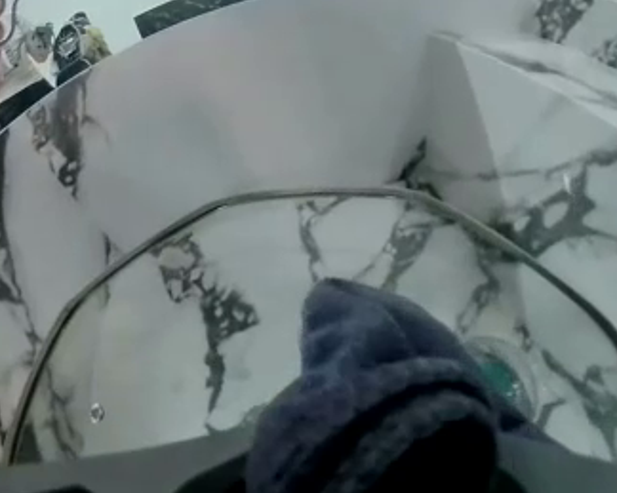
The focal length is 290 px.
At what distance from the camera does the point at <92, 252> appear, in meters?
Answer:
It's roughly 0.24 meters from the lens.
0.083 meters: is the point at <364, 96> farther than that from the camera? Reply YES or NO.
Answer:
YES
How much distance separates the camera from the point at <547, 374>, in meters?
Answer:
Maybe 0.12 meters.
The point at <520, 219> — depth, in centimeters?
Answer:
Estimated at 13 centimeters.
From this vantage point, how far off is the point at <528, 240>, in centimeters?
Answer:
It's 13 centimeters away.
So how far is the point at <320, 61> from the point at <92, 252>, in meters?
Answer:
~0.25 meters
